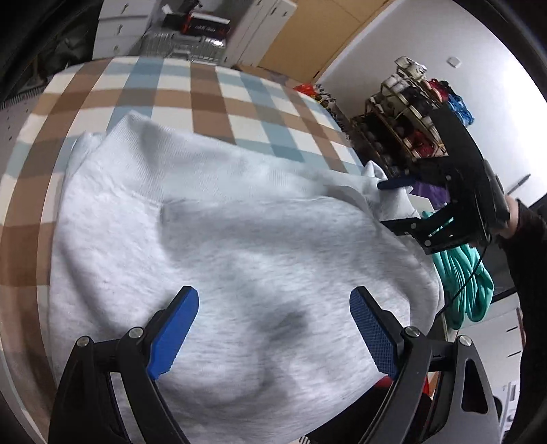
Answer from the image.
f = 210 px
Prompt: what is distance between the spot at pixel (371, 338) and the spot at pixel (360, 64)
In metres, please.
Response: 2.348 metres.

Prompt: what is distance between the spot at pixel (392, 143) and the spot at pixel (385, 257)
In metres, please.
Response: 1.500 metres.

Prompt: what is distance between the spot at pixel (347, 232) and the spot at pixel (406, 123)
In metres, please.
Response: 1.535 metres.

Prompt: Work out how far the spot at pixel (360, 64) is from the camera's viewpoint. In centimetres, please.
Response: 145.3 centimetres.

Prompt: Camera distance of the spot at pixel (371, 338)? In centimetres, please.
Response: 8.5 centimetres.

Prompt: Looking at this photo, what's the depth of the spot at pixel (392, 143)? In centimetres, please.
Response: 127.1 centimetres.

